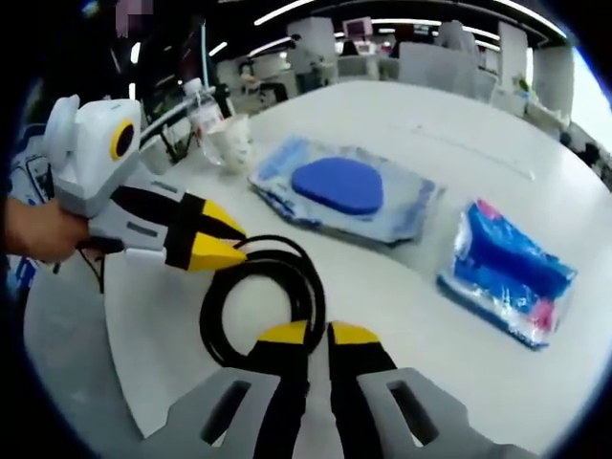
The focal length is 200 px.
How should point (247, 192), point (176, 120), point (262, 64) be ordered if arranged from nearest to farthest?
point (247, 192) → point (176, 120) → point (262, 64)

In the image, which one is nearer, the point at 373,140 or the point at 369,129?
the point at 373,140

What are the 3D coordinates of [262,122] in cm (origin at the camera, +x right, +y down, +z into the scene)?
(-14.2, -29.6, 47.7)

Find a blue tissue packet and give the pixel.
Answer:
(507,273)

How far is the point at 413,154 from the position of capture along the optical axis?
0.246 metres

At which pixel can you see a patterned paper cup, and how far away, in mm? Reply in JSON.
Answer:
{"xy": [234, 143], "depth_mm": 254}

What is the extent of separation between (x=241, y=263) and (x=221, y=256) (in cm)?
3.2

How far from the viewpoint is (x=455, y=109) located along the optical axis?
0.383 meters

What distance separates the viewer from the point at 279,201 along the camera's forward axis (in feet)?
0.693

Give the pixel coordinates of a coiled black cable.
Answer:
[207,317]

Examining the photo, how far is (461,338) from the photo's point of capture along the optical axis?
0.323 feet

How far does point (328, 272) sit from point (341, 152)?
0.535 ft

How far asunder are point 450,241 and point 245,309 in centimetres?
18.3

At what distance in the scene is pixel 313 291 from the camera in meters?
0.142

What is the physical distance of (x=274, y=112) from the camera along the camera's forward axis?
1.753ft

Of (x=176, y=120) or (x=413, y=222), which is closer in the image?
(x=413, y=222)

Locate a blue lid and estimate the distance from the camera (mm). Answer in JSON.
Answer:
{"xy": [344, 189], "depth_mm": 199}

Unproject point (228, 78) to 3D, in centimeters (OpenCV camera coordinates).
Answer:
(-216.7, -383.2, 362.6)

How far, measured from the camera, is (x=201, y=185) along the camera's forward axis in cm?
30.4

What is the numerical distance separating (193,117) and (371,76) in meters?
3.223

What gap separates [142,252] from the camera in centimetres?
9.9

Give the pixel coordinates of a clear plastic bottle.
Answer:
(201,107)
